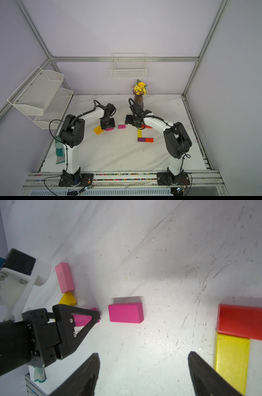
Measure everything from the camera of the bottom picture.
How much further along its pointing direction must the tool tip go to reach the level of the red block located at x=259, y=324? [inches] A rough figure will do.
1
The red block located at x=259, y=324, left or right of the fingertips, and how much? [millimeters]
115 right
